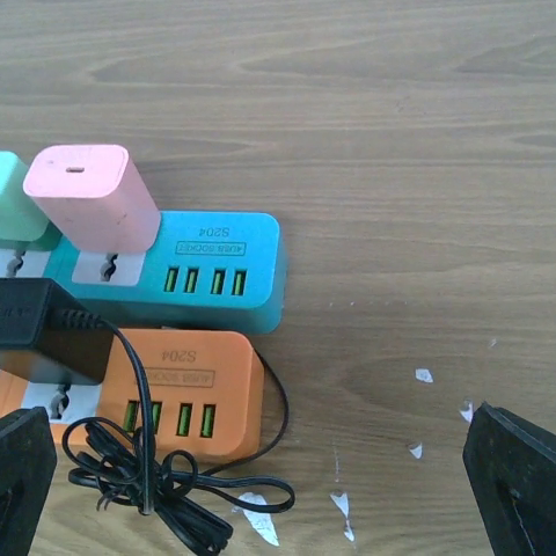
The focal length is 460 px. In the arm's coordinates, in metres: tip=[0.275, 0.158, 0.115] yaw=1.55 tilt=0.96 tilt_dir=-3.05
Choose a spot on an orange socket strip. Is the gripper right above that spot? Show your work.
Orange socket strip: at (204, 373)
Where the gripper would land: (301, 476)
Gap right in the image ≈ -0.034 m
Gap up in the image ≈ 0.036 m
Image right, in the arm's axes = (cos(yaw), sin(yaw)) = (cos(1.55), sin(1.55)) = (0.021, 1.000)
Image up, in the arm's axes = (-sin(yaw), cos(yaw)) = (-1.000, 0.021)
Move = gap right · image right + gap up · image up = -0.034 · (0.021, 1.000) + 0.036 · (-1.000, 0.021) = (-0.037, -0.033) m
Target = tip + move = (0.275, 0.158) + (-0.037, -0.033) = (0.238, 0.125) m
Distance to move = √((-0.037)² + (-0.033)²) = 0.050 m
Lined up (within 0.02 m)? 0.050 ≥ 0.02, so no
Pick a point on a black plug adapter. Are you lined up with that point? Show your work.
Black plug adapter: at (4, 321)
Where the gripper would land: (301, 476)
Gap right in the image ≈ -0.089 m
Gap up in the image ≈ 0.042 m
Image right, in the arm's axes = (cos(yaw), sin(yaw)) = (cos(1.55), sin(1.55)) = (0.021, 1.000)
Image up, in the arm's axes = (-sin(yaw), cos(yaw)) = (-1.000, 0.021)
Move = gap right · image right + gap up · image up = -0.089 · (0.021, 1.000) + 0.042 · (-1.000, 0.021) = (-0.044, -0.088) m
Target = tip + move = (0.275, 0.158) + (-0.044, -0.088) = (0.231, 0.070) m
Distance to move = √((-0.044)² + (-0.088)²) = 0.098 m
Lined up (within 0.02 m)? 0.098 ≥ 0.02, so no
